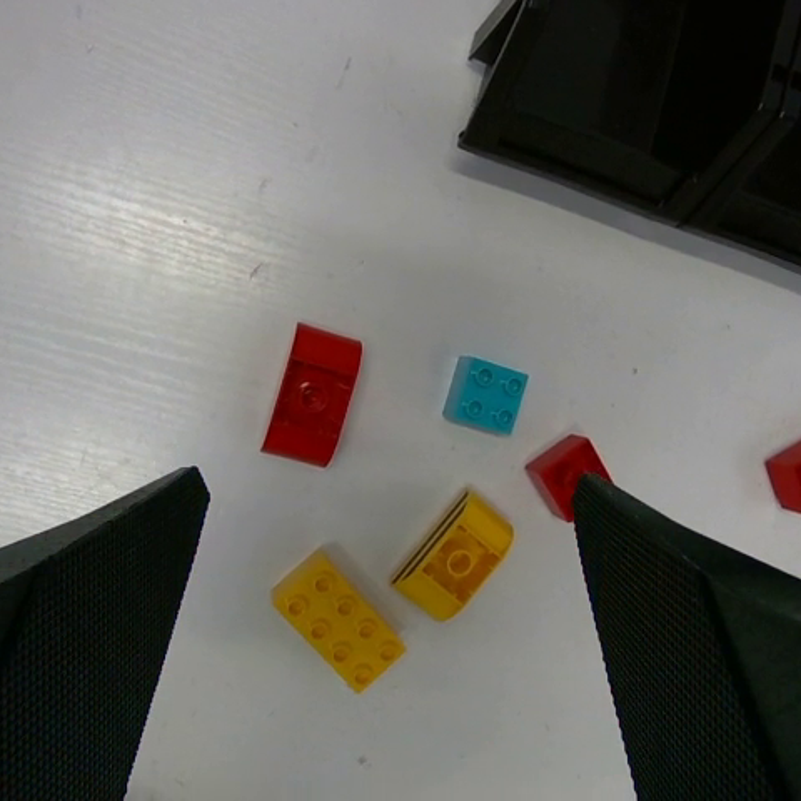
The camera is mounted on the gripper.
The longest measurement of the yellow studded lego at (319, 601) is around 0.07 m.
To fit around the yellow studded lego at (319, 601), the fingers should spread 0.03 m.
